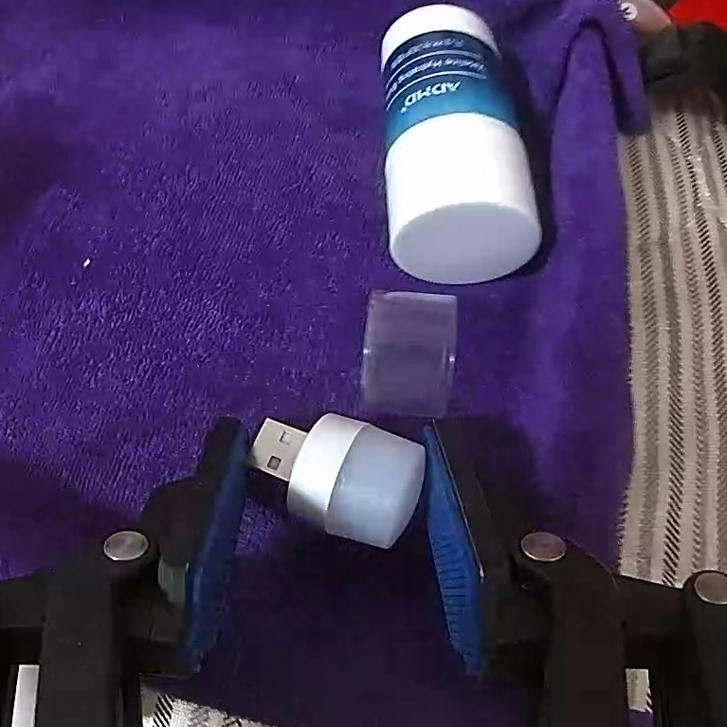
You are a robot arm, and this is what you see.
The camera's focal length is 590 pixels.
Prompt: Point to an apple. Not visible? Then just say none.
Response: none

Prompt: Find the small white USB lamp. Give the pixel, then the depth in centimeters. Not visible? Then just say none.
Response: 347,474, 10.4 centimetres

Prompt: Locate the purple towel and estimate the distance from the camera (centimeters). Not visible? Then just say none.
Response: 151,233, 16.1 centimetres

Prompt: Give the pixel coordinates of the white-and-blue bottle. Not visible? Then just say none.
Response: 453,147

